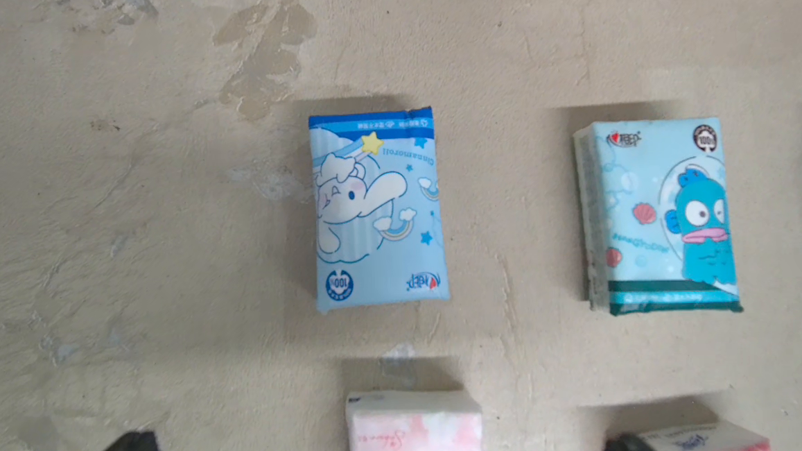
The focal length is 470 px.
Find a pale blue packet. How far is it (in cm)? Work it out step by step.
Position in the image: (374, 154)
Opposite edges: (369, 114), (384, 303)
Span in the image = sqrt((384 - 369)^2 + (303 - 114)^2) = 190 px
Physical span: about 6.9 cm
Distance = focal length * physical span / span in the image = 470 * 6.9 / 190 = 17.1 cm
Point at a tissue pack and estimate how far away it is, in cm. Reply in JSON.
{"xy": [647, 165], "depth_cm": 18.4}
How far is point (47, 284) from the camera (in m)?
0.199
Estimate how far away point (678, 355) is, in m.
0.200
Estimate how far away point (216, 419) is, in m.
0.193
